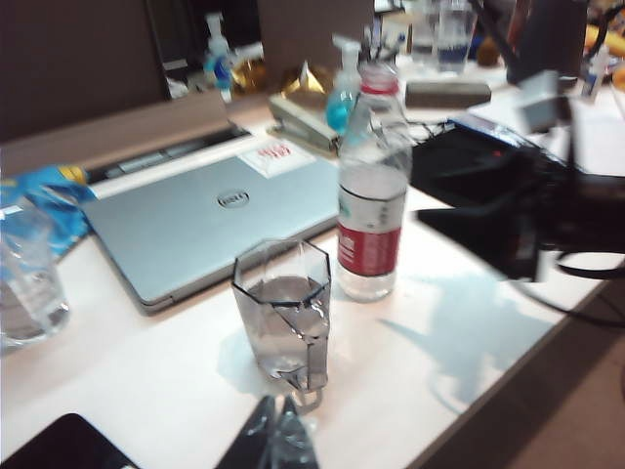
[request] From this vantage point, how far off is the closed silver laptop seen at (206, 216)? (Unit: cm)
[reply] 54.5 centimetres from the camera.
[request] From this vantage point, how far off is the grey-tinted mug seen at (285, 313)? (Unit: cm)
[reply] 31.6 centimetres from the camera.
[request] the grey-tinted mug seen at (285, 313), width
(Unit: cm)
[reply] Close to 6.9 centimetres.
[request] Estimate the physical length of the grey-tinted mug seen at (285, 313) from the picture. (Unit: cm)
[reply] It's 11.8 centimetres long.
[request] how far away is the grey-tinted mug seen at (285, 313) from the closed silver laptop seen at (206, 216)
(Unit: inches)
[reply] Looks like 10.5 inches.
